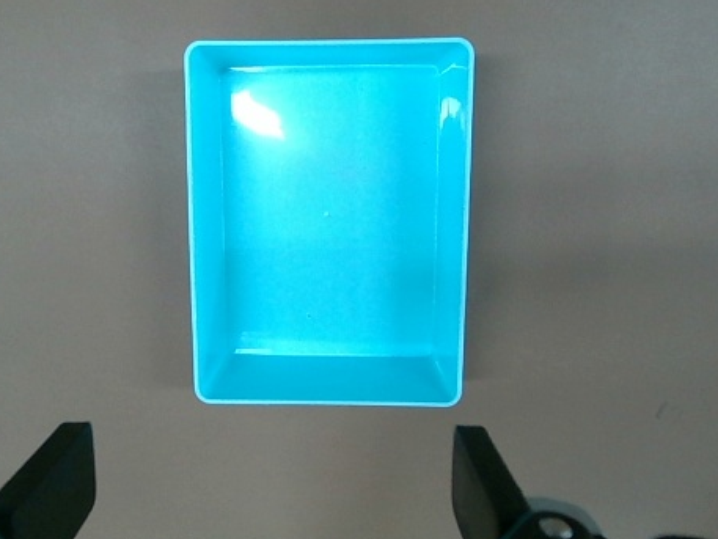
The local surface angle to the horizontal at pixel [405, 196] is 0 degrees.
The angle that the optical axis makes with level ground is 77 degrees.
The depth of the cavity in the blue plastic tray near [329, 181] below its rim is 3.8 inches.
